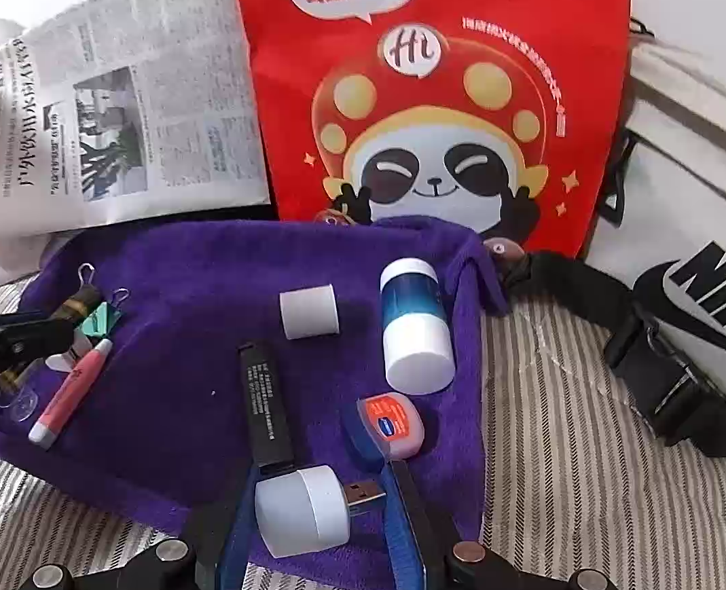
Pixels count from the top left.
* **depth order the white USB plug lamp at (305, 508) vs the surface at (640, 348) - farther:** surface at (640, 348)
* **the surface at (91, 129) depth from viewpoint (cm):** 26.3
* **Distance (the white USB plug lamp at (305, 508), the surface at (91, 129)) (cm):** 32.3
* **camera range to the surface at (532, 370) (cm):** 23.4
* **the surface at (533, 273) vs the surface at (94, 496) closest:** surface at (94, 496)
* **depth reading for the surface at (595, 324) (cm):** 26.3
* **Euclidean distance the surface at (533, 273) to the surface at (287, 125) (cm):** 18.8
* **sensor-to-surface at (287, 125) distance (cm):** 25.9
